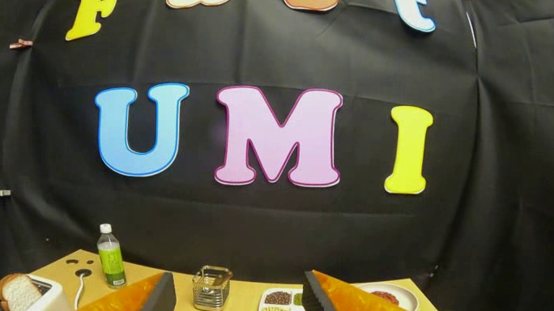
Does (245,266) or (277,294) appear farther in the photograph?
(245,266)

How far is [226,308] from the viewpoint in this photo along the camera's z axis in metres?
0.54

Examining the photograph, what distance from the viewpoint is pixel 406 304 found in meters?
0.52

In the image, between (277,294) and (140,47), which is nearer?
(277,294)

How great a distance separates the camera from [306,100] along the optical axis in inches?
29.37

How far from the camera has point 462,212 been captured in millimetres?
783

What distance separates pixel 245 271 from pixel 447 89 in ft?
3.22

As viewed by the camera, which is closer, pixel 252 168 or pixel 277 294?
pixel 277 294

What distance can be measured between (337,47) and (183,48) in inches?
18.80

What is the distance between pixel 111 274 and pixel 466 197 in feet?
3.88

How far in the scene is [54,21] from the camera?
0.70m

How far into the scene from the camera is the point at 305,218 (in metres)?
0.75

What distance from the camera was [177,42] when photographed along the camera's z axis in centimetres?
73.3

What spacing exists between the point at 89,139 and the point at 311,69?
764 millimetres

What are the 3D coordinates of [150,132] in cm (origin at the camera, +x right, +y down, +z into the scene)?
(-38.0, -8.5, 73.6)

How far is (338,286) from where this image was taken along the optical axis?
0.12 m

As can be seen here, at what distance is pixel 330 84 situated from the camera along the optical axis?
75.5 cm

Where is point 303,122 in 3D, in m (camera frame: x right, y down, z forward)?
(0.076, -0.107, 0.747)

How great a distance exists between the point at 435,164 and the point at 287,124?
0.52 meters

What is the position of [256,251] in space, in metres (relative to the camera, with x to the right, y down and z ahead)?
(-0.057, 0.331, 0.751)

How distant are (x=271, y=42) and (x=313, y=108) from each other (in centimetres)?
26.5
